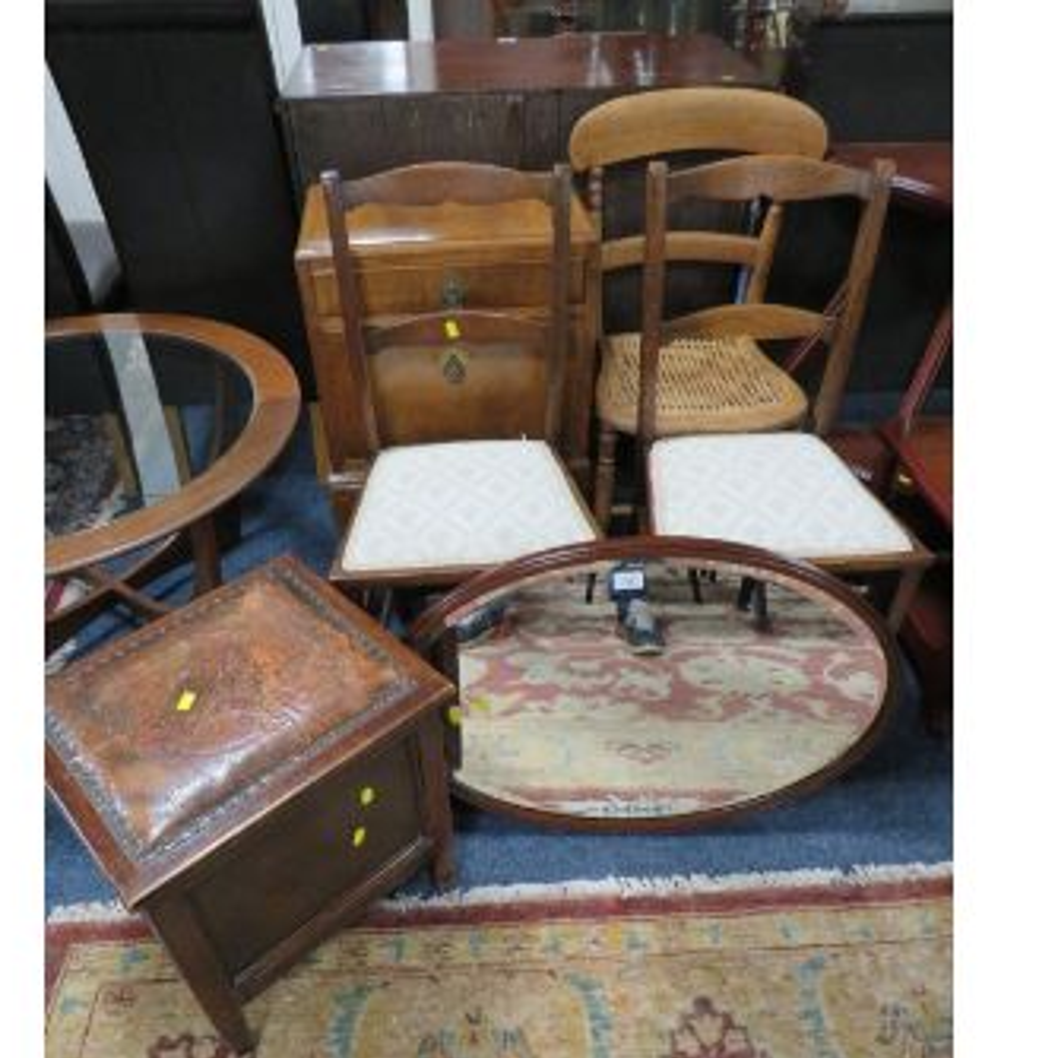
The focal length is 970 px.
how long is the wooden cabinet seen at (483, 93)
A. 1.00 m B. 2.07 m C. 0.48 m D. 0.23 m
A
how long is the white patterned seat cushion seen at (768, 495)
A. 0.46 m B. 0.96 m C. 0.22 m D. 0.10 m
A
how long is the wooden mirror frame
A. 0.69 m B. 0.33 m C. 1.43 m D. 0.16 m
A
